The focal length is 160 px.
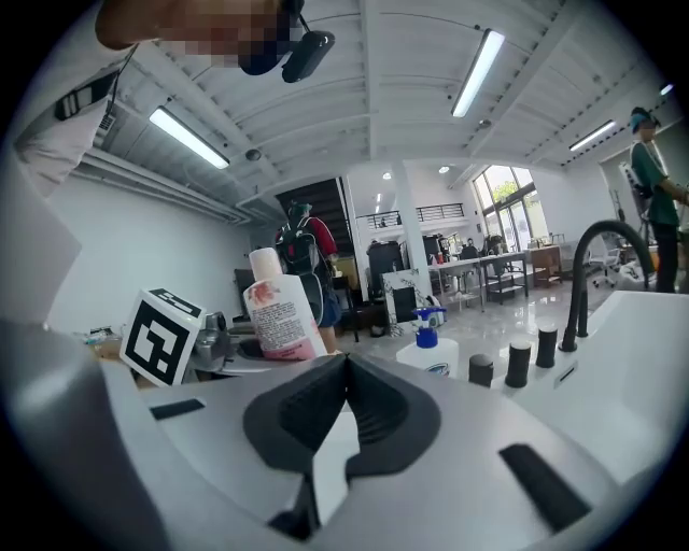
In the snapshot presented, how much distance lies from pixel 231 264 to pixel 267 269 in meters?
4.147

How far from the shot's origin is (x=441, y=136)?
2.065 metres

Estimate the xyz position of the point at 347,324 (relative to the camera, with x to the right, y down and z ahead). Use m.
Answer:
(0.005, 0.803, 2.578)

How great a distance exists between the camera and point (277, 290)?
14.6 cm

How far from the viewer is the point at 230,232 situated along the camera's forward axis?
11.167 feet

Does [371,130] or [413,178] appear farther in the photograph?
[413,178]

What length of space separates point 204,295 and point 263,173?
2559mm

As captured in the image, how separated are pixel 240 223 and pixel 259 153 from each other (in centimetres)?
243.8

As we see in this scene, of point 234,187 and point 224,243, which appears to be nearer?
point 234,187

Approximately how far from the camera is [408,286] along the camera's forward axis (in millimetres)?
2008

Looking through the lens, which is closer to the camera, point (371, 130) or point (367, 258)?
point (371, 130)

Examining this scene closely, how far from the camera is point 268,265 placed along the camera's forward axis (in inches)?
6.06

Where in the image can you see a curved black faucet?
(577,273)

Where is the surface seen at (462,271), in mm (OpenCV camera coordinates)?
(1811, -58, 2228)

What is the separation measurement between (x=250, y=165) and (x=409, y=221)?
2.843 metres

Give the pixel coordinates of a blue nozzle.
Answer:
(426, 342)

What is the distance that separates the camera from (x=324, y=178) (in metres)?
2.762

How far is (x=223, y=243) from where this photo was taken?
314.5 cm

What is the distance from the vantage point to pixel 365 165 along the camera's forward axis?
252.4 cm
